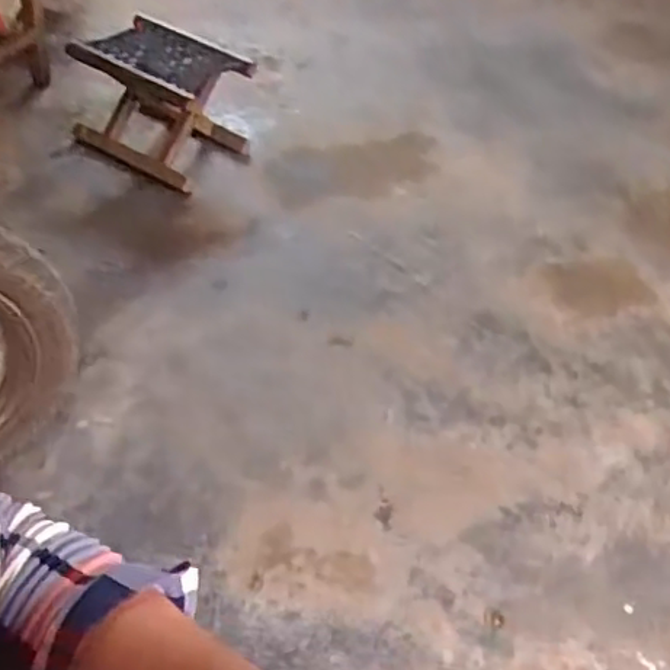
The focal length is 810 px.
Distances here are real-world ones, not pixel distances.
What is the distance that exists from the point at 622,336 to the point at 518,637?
1.942ft

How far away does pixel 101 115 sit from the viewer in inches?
72.33

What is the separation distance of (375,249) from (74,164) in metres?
0.628

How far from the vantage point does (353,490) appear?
1.112 meters

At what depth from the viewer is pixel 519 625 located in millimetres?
1001

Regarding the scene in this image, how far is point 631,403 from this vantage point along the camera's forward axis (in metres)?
1.295

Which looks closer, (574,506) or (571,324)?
(574,506)

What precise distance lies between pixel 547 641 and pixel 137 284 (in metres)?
0.817

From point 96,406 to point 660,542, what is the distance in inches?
31.70

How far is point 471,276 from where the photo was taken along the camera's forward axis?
1.419m

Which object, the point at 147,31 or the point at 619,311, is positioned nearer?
the point at 619,311

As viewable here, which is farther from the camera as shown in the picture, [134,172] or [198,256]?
[134,172]

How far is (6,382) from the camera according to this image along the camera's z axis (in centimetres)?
97.9

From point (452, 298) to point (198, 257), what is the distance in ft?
1.483

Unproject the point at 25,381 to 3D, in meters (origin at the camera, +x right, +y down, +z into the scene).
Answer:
(-0.369, 0.055, 0.973)

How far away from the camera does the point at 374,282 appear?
142.7cm

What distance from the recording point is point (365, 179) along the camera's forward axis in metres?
1.623

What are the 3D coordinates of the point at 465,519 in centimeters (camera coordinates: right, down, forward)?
(17.7, 25.0, 110.1)

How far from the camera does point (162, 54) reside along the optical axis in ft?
5.210

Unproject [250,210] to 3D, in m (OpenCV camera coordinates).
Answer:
(-0.167, -0.248, 1.617)

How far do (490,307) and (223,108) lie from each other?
755 mm

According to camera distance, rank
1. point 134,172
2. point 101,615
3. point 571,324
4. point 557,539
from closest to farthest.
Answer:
point 101,615 < point 557,539 < point 571,324 < point 134,172

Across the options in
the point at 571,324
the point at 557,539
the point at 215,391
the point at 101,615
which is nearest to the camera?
the point at 101,615
